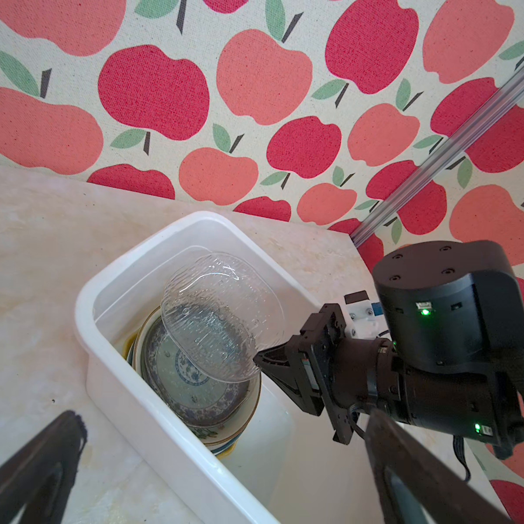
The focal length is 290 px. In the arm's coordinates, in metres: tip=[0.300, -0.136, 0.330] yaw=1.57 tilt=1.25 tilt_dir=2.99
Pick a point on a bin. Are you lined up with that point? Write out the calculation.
Bin: pixel (200, 218)
Spot straight below the gripper: (96, 511)
Gap right in the image ~ 0.036 m
Gap up in the image ~ 0.260 m
Image right, in the arm's axes = (cos(yaw), sin(yaw)) = (cos(1.57), sin(1.57)) = (0.001, 1.000)
Image up, in the arm's axes = (-sin(yaw), cos(yaw)) = (-1.000, 0.001)
Move = gap right * image right + gap up * image up = 0.036 * (0.001, 1.000) + 0.260 * (-1.000, 0.001) = (-0.260, 0.036) m
Target = tip + move = (0.300, -0.136) + (-0.260, 0.036) = (0.040, -0.100) m
Distance to move = sqrt((-0.260)**2 + 0.036**2) = 0.262 m
Lined up (within 0.02 m)? 0.262 >= 0.02, so no
